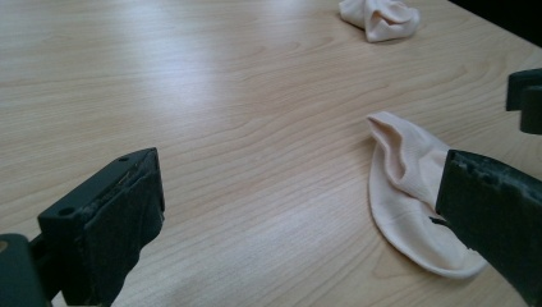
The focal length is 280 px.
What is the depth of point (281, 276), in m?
0.135
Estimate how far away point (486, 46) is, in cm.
38.9
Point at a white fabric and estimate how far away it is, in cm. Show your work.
Location: (409, 157)
Edges: (388, 112), (441, 274)
Span in pixels = √((441 − 388)² + (274 − 112)²) = 170 px
Physical span ≈ 10.8 cm
Distance from the camera = focal length × physical span ÷ span in pixels = 280 × 10.8 ÷ 170 = 17.8 cm
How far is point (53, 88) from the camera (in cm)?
19.5
